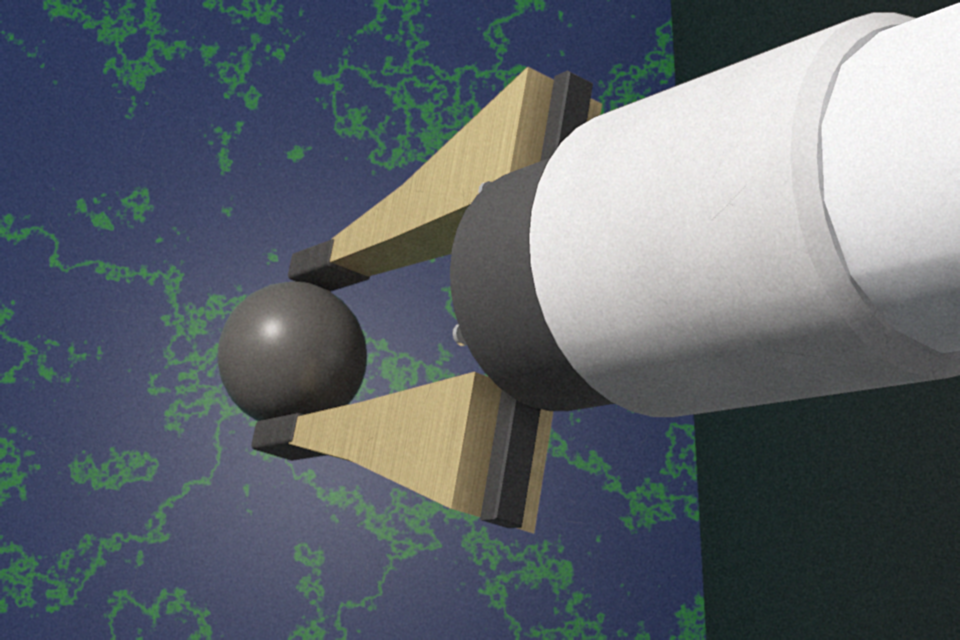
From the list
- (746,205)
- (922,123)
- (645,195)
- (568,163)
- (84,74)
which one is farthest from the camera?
(84,74)

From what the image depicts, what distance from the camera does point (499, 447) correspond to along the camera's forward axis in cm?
35.4

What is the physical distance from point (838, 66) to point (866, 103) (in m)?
0.01

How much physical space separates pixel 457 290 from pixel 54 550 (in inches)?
49.84

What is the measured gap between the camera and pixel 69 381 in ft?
5.11

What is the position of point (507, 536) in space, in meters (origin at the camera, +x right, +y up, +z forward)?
(0.026, -0.207, 1.524)

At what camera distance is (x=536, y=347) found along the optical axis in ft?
1.09

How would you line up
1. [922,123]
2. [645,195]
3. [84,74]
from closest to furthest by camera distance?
1. [922,123]
2. [645,195]
3. [84,74]

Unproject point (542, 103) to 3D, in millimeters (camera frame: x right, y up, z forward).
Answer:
(15, 52, 381)

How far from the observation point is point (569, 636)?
4.936 ft

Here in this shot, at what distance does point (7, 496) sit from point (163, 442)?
0.516 feet

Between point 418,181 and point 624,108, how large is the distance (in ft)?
0.34

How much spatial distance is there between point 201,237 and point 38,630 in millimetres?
409

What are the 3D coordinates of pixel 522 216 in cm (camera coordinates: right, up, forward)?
(0.9, 2.1, 33.0)

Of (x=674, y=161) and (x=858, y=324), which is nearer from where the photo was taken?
(x=858, y=324)

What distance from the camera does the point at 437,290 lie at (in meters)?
1.57

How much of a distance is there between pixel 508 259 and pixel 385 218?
0.322 feet

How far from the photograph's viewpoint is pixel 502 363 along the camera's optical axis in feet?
1.12

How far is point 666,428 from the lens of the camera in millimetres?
1544

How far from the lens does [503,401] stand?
358mm

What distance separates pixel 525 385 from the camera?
0.34 metres

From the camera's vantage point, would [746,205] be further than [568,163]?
No

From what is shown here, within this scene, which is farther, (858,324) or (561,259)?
(561,259)
